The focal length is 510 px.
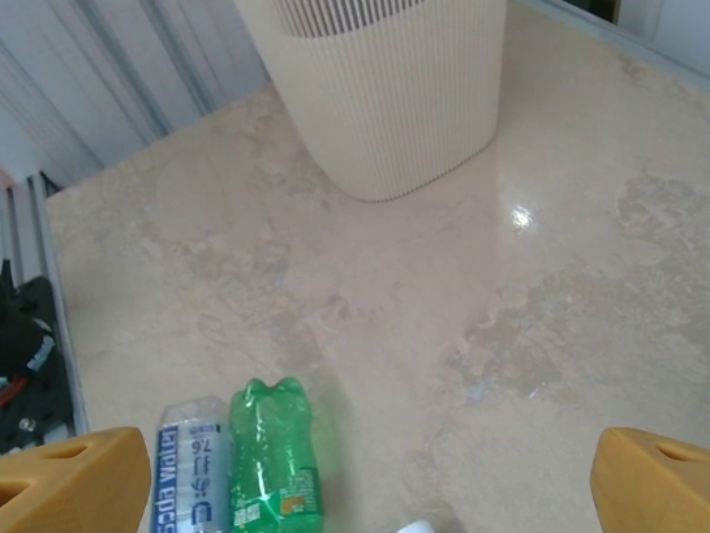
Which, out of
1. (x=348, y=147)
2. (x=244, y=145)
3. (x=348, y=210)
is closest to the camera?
(x=348, y=147)

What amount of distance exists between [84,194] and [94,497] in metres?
0.69

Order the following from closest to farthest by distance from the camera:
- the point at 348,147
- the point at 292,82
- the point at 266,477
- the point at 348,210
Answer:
the point at 266,477 → the point at 292,82 → the point at 348,147 → the point at 348,210

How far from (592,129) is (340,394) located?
0.39 meters

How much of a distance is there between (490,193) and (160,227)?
1.234 feet

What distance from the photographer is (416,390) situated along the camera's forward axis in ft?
1.37

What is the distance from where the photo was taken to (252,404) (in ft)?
1.24

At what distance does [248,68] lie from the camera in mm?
781

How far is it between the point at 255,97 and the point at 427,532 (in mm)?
601

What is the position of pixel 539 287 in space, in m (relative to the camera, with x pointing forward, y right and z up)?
(0.446, 0.162, -0.018)

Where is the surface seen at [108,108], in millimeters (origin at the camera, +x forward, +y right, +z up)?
(723, -345, 221)

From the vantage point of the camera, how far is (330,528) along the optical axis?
0.37m

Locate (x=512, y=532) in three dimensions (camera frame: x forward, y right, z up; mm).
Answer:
(342, 107, -180)

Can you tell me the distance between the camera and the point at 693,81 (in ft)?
1.81

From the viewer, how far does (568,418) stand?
376 millimetres

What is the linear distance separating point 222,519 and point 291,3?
367 millimetres

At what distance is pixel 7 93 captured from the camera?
65.5 cm

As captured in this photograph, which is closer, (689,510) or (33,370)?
(689,510)

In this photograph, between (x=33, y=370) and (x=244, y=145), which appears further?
(x=244, y=145)

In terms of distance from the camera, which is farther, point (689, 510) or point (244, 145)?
point (244, 145)

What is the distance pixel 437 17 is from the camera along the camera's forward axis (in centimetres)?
40.4

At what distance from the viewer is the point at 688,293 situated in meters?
0.41

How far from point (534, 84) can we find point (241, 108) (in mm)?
387
